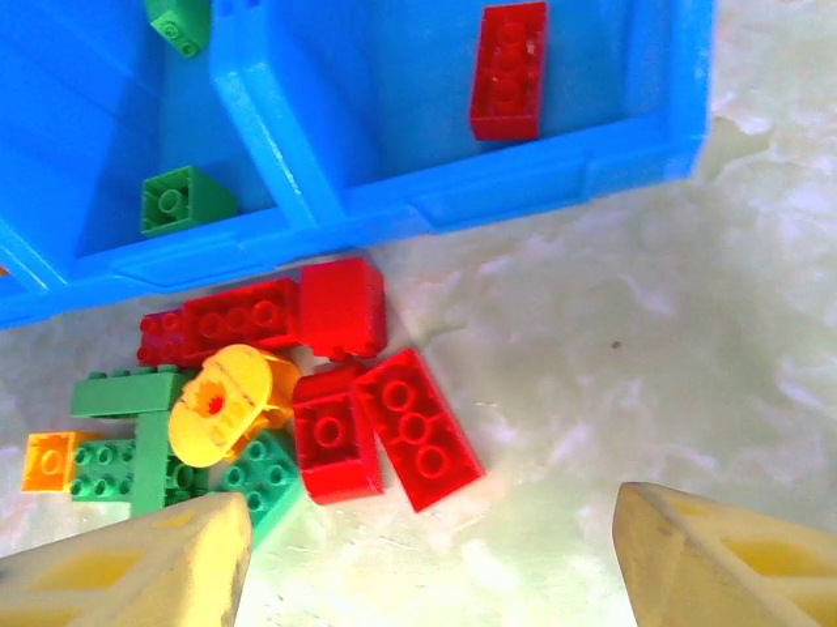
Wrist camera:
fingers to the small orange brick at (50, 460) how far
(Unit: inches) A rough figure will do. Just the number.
11

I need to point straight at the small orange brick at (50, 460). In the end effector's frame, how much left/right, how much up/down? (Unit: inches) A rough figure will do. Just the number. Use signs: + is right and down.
(-8, 5)

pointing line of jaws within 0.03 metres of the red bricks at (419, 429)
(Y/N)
N

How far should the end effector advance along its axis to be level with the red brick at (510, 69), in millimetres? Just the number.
206

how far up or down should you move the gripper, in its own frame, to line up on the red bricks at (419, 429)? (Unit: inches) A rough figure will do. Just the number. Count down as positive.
3

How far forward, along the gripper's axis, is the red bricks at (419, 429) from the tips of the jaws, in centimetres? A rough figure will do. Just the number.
11

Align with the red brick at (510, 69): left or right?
right

